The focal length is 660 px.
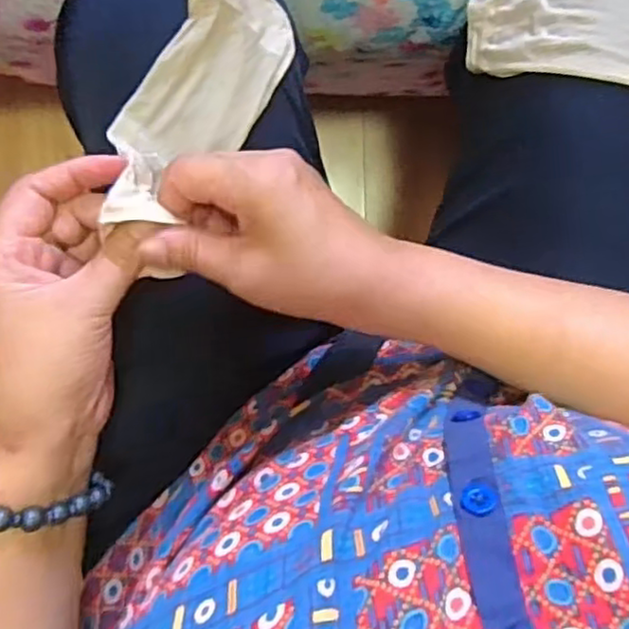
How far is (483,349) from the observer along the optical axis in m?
0.314

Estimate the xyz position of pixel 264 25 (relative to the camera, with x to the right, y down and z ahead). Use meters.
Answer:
(-0.029, -0.174, 0.384)

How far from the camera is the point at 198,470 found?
39.3 cm

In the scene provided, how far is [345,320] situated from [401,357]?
0.090m

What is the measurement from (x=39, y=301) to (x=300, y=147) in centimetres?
19.5

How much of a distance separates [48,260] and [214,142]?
107 mm

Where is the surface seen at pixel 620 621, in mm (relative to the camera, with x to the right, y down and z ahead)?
(100, 99, 219)

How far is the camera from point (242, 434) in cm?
39.3

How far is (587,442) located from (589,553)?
5.1 centimetres

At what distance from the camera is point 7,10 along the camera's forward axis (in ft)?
1.666

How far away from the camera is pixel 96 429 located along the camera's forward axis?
0.345 metres

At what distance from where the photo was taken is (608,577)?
228 millimetres

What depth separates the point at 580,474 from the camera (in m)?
0.258

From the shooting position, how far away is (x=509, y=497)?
0.840 ft

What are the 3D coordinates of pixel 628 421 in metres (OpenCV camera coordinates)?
(0.153, 0.051, 0.315)

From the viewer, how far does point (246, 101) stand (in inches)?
14.69

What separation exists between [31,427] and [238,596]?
12.0 cm
